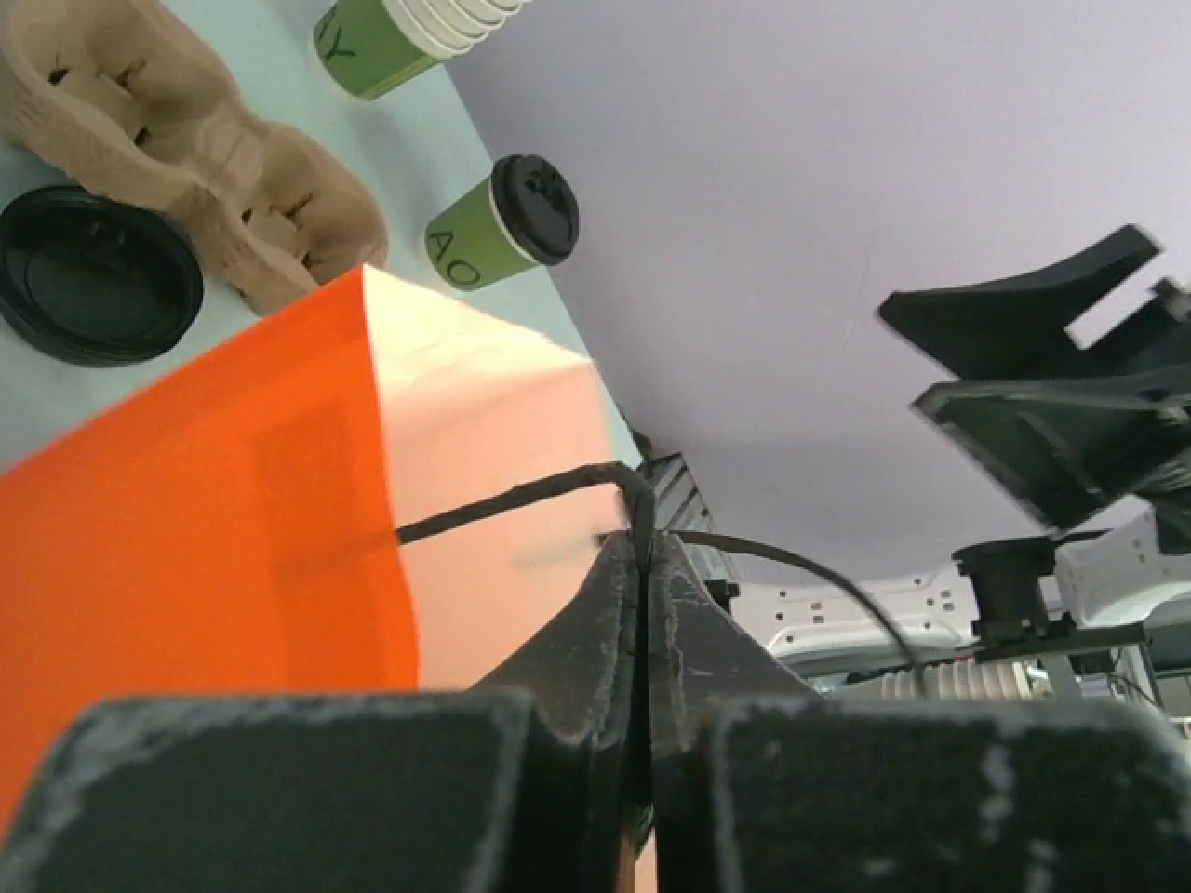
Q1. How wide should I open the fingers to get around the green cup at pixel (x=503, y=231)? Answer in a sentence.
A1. The green cup at pixel (x=503, y=231) measures 7.3cm across.

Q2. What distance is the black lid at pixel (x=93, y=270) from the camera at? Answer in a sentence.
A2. The camera depth at the black lid at pixel (x=93, y=270) is 41.2cm.

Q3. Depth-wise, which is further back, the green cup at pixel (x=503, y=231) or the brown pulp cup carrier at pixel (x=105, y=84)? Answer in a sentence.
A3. Of the green cup at pixel (x=503, y=231) and the brown pulp cup carrier at pixel (x=105, y=84), the camera is farther from the green cup.

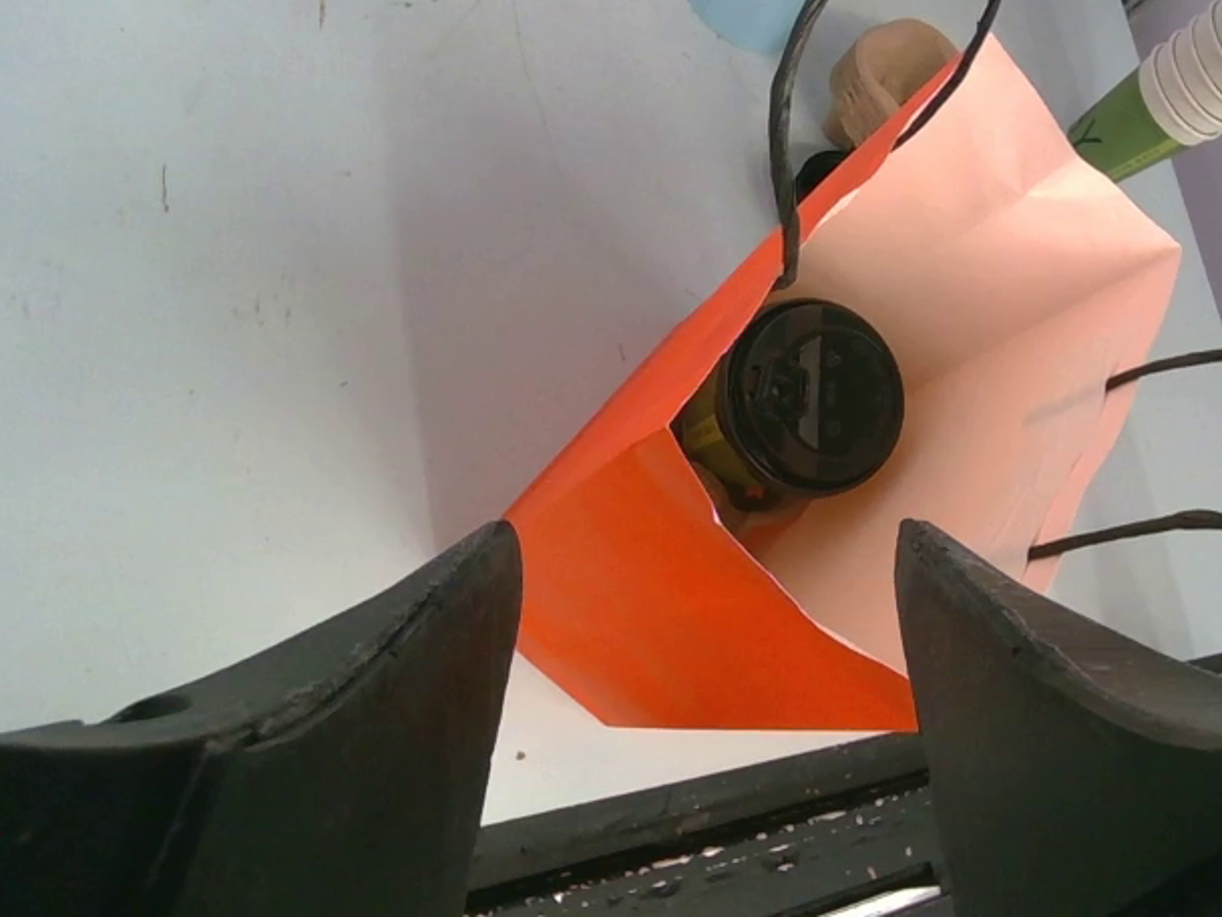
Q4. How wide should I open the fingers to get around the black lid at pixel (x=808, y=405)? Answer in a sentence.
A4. The black lid at pixel (x=808, y=405) measures 8.4cm across.

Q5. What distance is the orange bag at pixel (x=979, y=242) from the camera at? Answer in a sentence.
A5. The camera depth at the orange bag at pixel (x=979, y=242) is 35.3cm.

